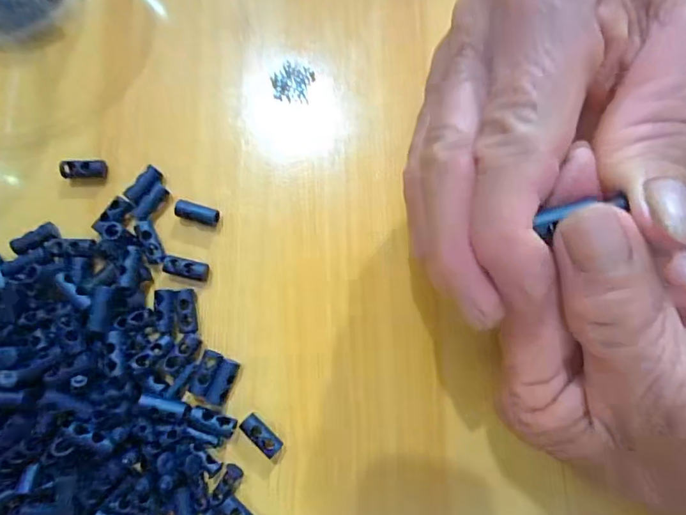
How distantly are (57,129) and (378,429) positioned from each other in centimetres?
19.8

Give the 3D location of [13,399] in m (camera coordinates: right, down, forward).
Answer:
(-0.128, 0.055, 0.179)

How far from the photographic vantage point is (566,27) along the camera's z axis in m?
0.113

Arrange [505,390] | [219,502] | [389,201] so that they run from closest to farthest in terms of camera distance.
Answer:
[505,390] → [219,502] → [389,201]

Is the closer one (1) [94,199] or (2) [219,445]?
(2) [219,445]

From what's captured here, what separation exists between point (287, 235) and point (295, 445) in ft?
0.288

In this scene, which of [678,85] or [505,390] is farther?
[505,390]

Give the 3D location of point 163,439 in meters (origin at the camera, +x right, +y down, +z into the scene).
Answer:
(-0.069, 0.070, 0.177)

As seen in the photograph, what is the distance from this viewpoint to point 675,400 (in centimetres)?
10.7

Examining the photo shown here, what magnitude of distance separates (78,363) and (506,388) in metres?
0.158

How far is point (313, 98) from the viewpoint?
0.703 feet

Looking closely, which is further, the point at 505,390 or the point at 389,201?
the point at 389,201

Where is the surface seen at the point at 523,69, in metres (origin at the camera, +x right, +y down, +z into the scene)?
(0.045, -0.047, 0.115)

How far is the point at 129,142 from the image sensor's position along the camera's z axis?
213 millimetres

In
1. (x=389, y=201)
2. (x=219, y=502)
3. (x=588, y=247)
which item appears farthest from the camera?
(x=389, y=201)

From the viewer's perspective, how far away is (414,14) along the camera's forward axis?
0.743 feet

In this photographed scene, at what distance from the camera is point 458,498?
18.2 cm

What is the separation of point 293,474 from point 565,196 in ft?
0.468

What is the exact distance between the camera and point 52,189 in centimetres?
20.9

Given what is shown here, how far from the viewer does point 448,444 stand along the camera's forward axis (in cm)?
18.5

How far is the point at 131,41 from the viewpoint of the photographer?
22.3 cm

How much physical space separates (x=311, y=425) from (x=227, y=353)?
4.5 cm

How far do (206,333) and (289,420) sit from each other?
0.050 metres
